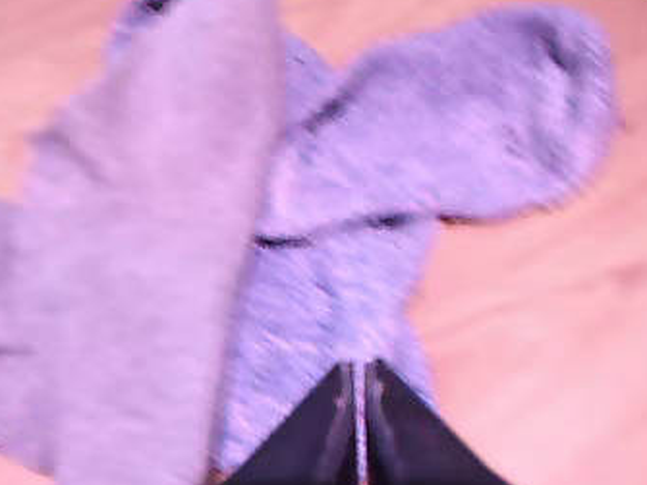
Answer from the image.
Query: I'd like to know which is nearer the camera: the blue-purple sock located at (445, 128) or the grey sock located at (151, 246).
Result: The grey sock.
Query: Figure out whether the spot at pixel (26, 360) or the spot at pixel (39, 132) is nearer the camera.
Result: The spot at pixel (26, 360).
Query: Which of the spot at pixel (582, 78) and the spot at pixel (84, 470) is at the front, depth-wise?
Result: The spot at pixel (84, 470).
